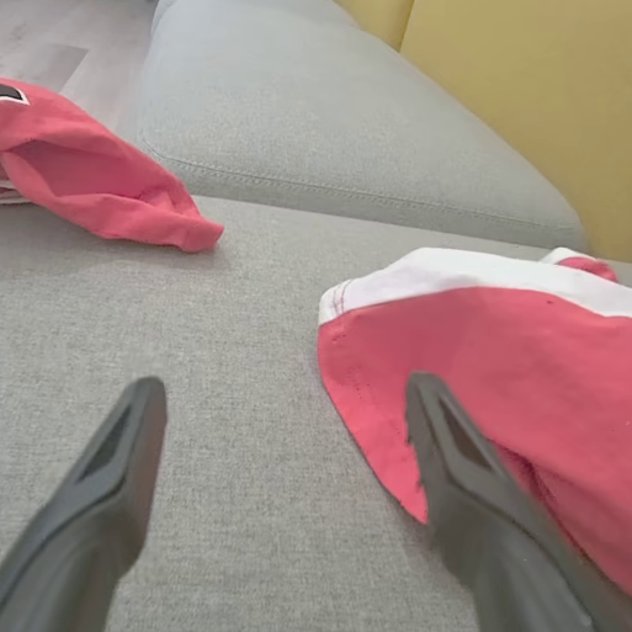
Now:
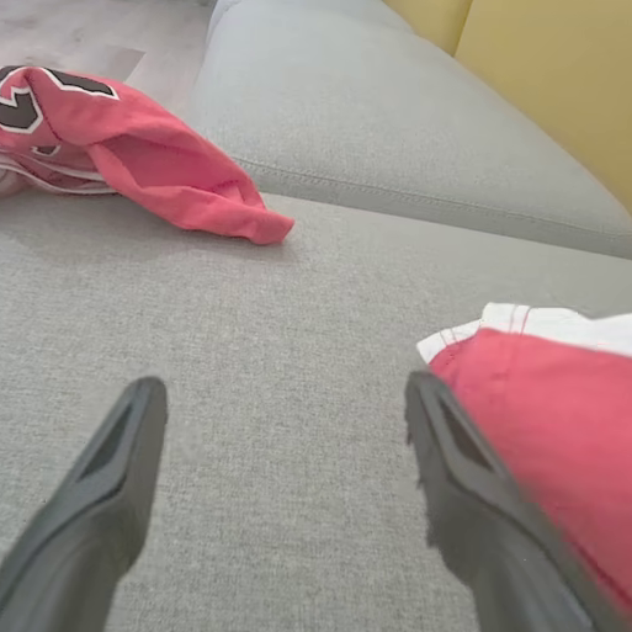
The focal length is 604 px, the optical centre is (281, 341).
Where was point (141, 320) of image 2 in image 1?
[57, 340]
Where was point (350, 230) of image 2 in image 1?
[287, 234]
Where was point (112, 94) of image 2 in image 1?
[21, 98]
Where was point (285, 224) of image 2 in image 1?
[214, 231]
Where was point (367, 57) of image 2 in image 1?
[310, 53]
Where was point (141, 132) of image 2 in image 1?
[54, 138]
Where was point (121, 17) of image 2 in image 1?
[64, 15]
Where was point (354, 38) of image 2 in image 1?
[297, 34]
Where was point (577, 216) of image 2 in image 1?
[520, 209]
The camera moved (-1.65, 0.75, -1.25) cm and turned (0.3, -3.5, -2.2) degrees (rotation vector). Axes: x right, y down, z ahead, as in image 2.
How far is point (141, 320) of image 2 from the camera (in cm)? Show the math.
In image 1: (57, 340)
Lens distortion: small
With the camera's turn undone = (57, 340) rotated by (-0.3, 3.5, 2.2) degrees = (98, 335)
Disparity in x = 98 - 141 = -43 px
Pixels from centre = 98 - 281 = -183 px
Depth = (focal length · move right - pixels from centre · move ahead) / disparity = (604 · (-1.65) - (-183) · (-1.25)) / (-43) = (-996.6 - 228.75) / (-43) = -1225.35 / (-43) = 28.5 cm
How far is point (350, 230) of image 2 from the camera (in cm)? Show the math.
In image 1: (287, 234)
Lens distortion: small
With the camera's turn undone = (287, 234) rotated by (-0.3, 3.5, 2.2) degrees = (328, 238)
Disparity in x = 328 - 350 = -22 px
Pixels from centre = 328 - 281 = 47 px
Depth = (focal length · move right - pixels from centre · move ahead) / disparity = (604 · (-1.65) - 47 · (-1.25)) / (-22) = (-996.6 - (-58.75)) / (-22) = -937.85 / (-22) = 42.6 cm
